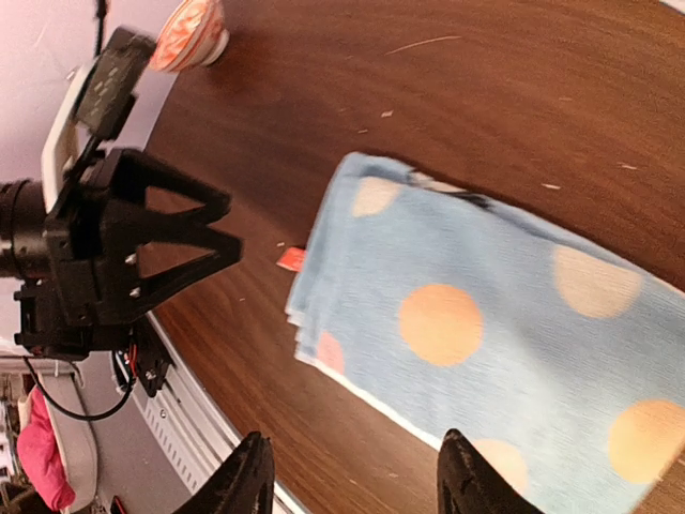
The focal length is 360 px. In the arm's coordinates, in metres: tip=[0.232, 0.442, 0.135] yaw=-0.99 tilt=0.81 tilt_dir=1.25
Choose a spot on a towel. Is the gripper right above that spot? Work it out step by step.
Towel: at (482, 333)
Spot straight below the gripper: (461, 387)
Offset right in the picture: about 0.013 m
Offset up in the picture: about 0.029 m
Picture right, in the arm's axes = (cos(yaw), sin(yaw)) = (cos(-0.99), sin(-0.99)) = (0.549, -0.836)
Picture up, in the arm's axes = (-sin(yaw), cos(yaw)) = (0.836, 0.549)
Move = offset right * picture right + offset up * picture up = 0.013 * (0.549, -0.836) + 0.029 * (0.836, 0.549) = (0.031, 0.005) m
Target = tip + move = (0.232, 0.442) + (0.031, 0.005) = (0.263, 0.447) m
Length of the move = sqrt(0.031^2 + 0.005^2) = 0.031 m
Lined up (within 0.02 m)? 0.031 >= 0.02, so no
